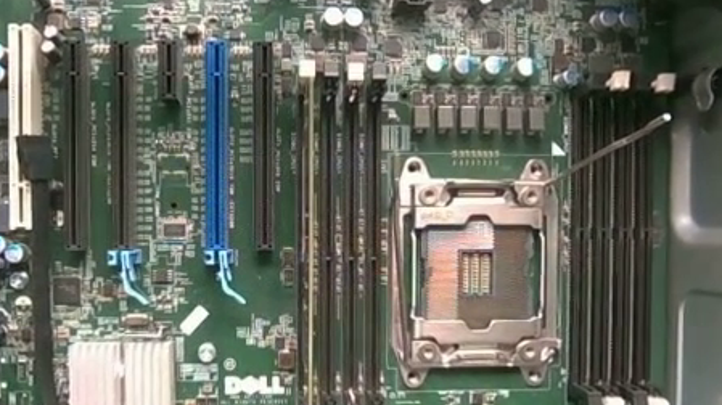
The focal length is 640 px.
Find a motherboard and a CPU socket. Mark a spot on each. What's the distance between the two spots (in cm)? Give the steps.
Motherboard: at (320, 224), depth: about 28.6 cm
CPU socket: at (475, 241), depth: about 28.8 cm
Gap across the image: about 7.1 cm
Depth gap = 28.8 - 28.6 = 0.2 cm
Total distance = sqrt(gap across the image^2 + depth gap^2) = sqrt(7.1^2 + 0.2^2) = 7.1 cm
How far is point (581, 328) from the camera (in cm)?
29.1
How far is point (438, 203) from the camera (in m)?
0.287
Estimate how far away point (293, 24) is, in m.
0.285
